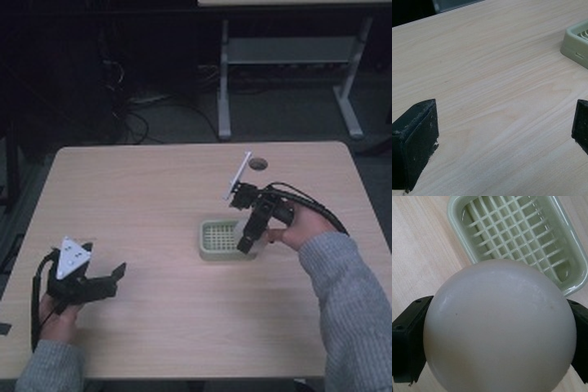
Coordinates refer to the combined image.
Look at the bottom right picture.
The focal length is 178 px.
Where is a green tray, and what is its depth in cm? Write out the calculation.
Pixel: (576, 261)
Opposite edges: (447, 205), (585, 254)
Apparent size = √((585 - 447)² + (254 - 205)²) = 146 px
Physical size ≈ 12.0 cm
Distance from the camera = focal length · physical size / apparent size = 178 · 12.0 / 146 = 14.6 cm
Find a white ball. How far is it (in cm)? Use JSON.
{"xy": [500, 326], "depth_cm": 7.0}
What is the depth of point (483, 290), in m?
0.071
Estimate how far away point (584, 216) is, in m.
0.170
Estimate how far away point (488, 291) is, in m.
0.071
